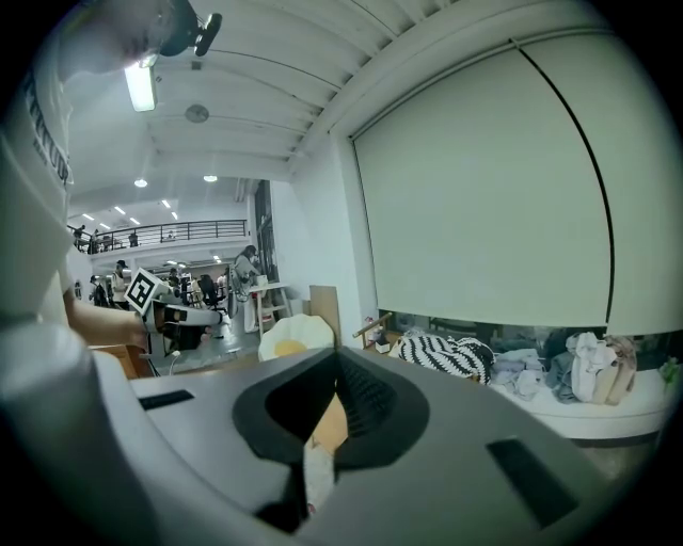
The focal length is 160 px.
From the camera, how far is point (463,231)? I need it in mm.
About 872mm.
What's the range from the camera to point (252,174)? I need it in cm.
195.2cm.
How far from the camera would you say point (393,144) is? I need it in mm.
That's 1139mm.
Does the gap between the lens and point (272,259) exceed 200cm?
yep
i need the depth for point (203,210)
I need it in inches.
It's roughly 204.8in from the lens.
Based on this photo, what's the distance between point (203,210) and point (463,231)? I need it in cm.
That's roughly 798.4cm.
